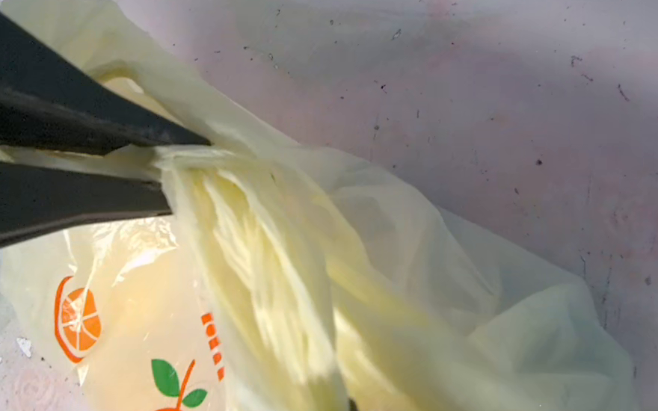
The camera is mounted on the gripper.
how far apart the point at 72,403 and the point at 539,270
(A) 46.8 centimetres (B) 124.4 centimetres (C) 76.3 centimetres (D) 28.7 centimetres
(D)
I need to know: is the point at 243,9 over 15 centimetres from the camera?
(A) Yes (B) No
(A)
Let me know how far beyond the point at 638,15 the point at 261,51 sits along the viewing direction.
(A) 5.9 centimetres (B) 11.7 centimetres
(A)
